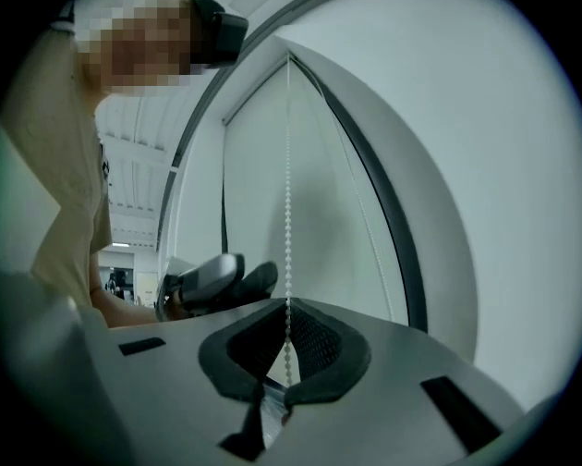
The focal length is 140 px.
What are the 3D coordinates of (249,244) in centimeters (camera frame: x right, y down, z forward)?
(-17.9, 5.1, 59.6)

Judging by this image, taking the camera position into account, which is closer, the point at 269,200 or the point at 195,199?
the point at 269,200

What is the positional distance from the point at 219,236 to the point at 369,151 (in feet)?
2.541

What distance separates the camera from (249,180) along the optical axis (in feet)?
2.100

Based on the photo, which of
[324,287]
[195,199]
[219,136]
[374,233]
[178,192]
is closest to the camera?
[374,233]

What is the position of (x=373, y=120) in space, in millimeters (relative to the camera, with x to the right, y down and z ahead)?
(221, -297, 279)

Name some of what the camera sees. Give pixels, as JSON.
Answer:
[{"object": "glossy white plastic bead chain", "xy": [288, 180]}]

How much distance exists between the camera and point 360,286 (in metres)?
0.311

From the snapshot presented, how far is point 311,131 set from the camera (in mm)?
438

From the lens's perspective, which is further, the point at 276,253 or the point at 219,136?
the point at 219,136

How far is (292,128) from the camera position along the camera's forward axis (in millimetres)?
498

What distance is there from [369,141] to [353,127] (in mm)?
82

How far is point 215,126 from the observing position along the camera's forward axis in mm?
892

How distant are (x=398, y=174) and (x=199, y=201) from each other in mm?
865

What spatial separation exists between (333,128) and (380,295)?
1.665 ft

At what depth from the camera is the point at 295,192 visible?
0.461m

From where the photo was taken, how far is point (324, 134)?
405 mm

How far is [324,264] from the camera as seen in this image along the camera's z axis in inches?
14.78
